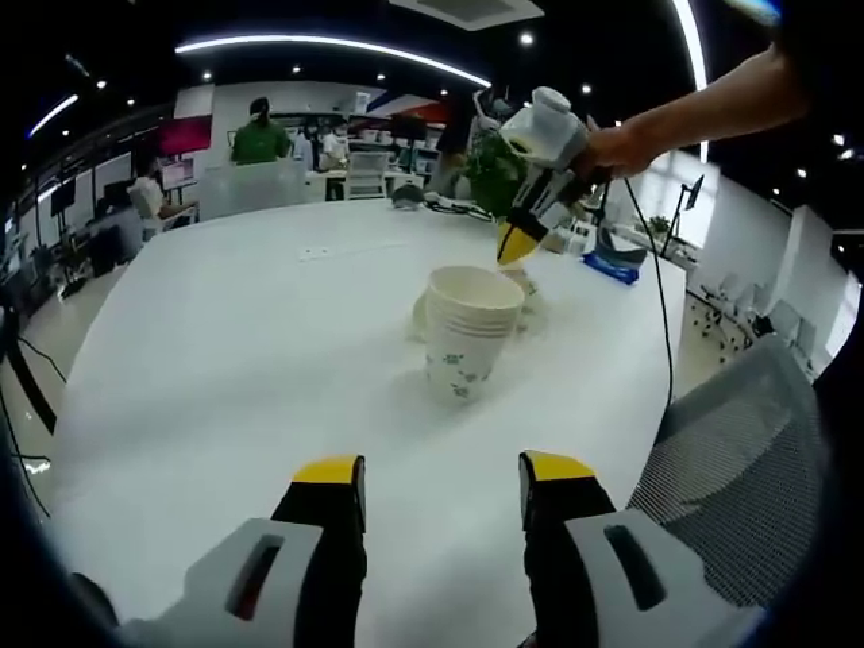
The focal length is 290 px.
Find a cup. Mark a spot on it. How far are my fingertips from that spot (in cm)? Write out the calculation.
Where the fingertips would meet: pixel (433, 434), depth: about 12.4 cm
Cup: pixel (466, 343), depth: about 20.1 cm
Forward = object depth - fingertip depth = 20.1 - 12.4 = 7.7 cm
Right of the fingertips: about 2.2 cm
Down from the fingertips: about -3.7 cm
Total distance = sqrt(forward^2 + right^2 + down^2) = sqrt(7.7^2 + 2.2^2 + (-3.7)^2) = 8.8 cm
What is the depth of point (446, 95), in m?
4.688
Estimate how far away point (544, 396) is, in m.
0.272
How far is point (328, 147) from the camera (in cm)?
330.7
